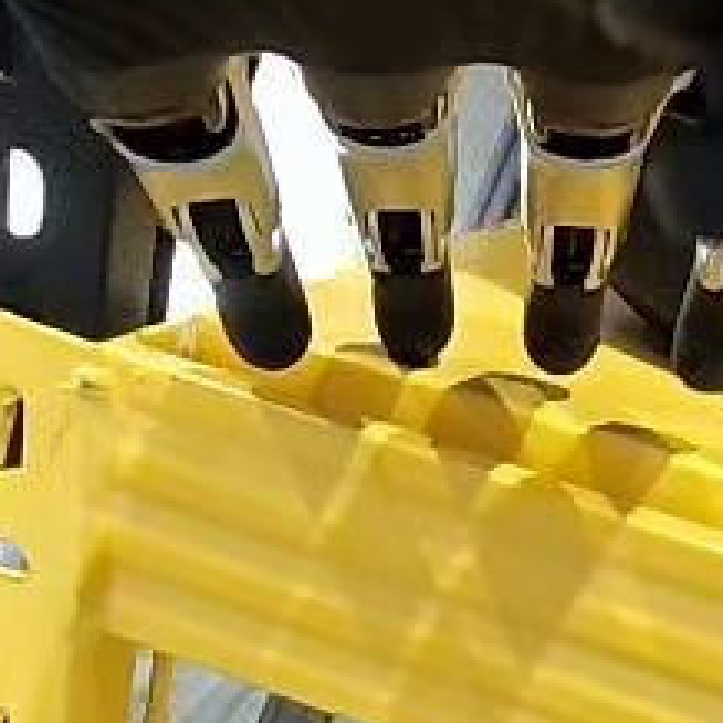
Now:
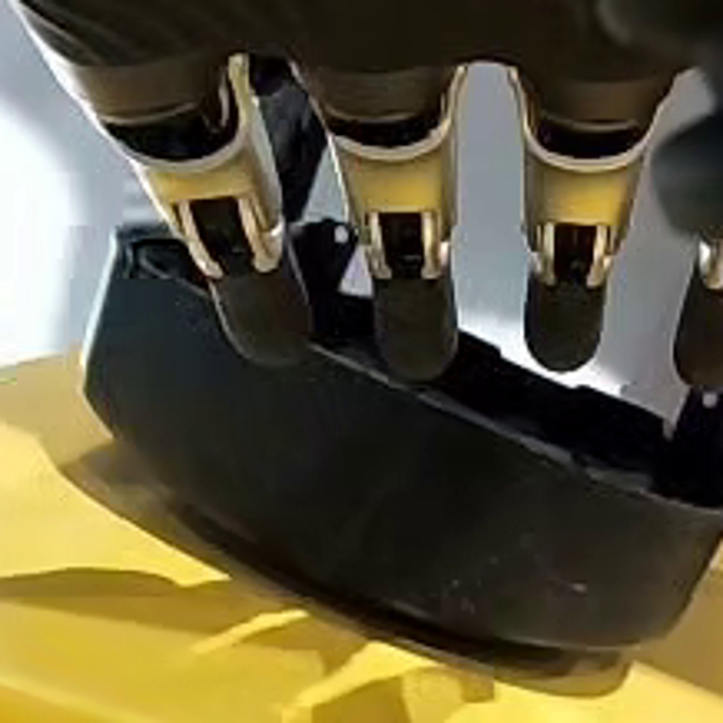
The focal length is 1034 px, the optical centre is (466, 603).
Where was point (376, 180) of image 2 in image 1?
on the gripper
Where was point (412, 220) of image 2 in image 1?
on the gripper
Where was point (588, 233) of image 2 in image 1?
on the gripper
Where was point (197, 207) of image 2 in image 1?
on the gripper
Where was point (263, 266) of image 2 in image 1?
on the gripper
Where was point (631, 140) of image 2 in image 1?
on the gripper
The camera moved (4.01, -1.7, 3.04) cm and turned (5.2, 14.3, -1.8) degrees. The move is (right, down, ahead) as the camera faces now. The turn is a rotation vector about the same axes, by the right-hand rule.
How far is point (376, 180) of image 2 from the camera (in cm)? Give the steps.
In image 1: it moves with the camera, so can't triangulate
Depth ≈ 15.8 cm
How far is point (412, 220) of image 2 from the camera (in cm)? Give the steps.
In image 1: it moves with the camera, so can't triangulate
Depth ≈ 16.6 cm
